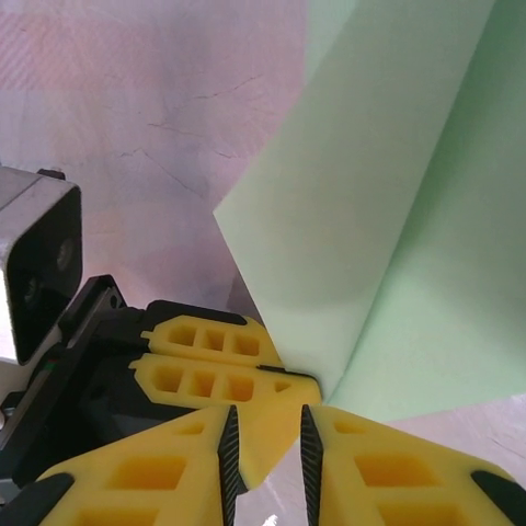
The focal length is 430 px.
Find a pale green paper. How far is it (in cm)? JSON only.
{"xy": [498, 301], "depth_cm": 10.5}
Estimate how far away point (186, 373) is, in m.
0.144
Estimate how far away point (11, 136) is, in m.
0.434
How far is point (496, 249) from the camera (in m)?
0.102
